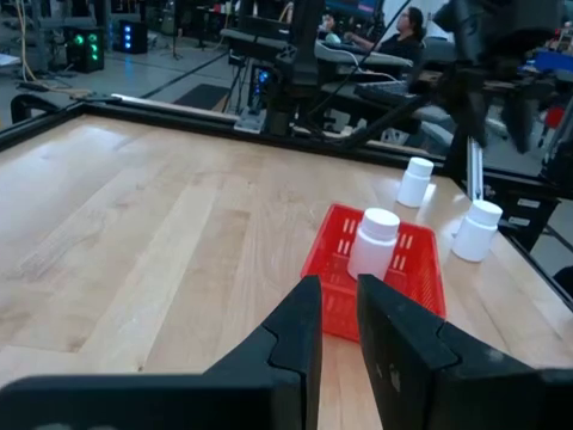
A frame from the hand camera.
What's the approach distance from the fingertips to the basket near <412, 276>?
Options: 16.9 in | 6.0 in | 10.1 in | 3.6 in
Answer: 10.1 in
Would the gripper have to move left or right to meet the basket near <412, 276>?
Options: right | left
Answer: right
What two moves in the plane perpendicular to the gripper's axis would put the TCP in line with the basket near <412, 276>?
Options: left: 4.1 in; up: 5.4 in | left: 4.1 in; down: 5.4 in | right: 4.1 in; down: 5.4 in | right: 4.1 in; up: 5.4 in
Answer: right: 4.1 in; down: 5.4 in
